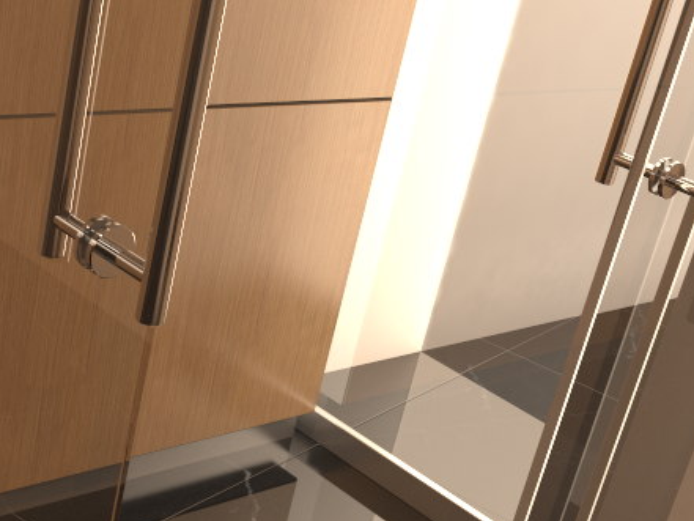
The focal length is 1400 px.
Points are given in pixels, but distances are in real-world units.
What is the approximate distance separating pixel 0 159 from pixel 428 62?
2326mm

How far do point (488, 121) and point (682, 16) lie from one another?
1.51 meters

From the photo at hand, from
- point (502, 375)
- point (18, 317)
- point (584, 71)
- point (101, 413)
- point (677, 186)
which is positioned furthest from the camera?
point (502, 375)

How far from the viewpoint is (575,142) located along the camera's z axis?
3.04 metres

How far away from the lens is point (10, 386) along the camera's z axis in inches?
44.3

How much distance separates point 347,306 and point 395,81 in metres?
0.60

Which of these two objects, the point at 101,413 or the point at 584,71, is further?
the point at 584,71

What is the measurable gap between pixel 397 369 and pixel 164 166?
2410 millimetres

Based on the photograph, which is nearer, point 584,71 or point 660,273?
point 660,273

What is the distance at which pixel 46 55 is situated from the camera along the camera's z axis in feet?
3.36

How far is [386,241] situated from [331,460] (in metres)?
0.59

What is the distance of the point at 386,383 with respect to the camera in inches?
137

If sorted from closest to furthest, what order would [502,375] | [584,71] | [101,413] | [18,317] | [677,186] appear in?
[18,317] → [101,413] → [677,186] → [584,71] → [502,375]

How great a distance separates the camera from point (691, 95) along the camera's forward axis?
174 centimetres

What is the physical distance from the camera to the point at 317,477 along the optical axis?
136 inches

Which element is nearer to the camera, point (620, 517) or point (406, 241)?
point (620, 517)

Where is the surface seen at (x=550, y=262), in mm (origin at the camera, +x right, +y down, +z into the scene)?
(438, 6, 3110)

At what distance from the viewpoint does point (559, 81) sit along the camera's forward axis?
10.0ft

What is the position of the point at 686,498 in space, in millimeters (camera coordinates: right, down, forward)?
(518, 365, 2180)

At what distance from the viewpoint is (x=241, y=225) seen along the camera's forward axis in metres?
3.09

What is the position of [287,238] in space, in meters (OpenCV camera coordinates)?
(-0.14, -0.05, 3.22)

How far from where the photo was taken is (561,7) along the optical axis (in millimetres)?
3032

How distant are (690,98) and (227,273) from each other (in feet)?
5.10
